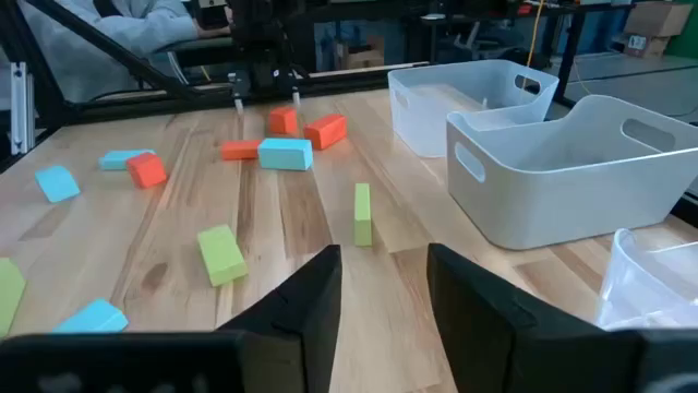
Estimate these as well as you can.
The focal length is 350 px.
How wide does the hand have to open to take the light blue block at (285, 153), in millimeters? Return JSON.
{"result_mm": 37}
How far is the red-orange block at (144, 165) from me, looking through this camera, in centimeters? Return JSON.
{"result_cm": 41.9}
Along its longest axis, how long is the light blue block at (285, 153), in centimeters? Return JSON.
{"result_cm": 6.7}
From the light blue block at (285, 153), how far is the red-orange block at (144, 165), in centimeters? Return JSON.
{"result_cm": 16.8}
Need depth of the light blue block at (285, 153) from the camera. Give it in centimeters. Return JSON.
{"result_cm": 43.3}
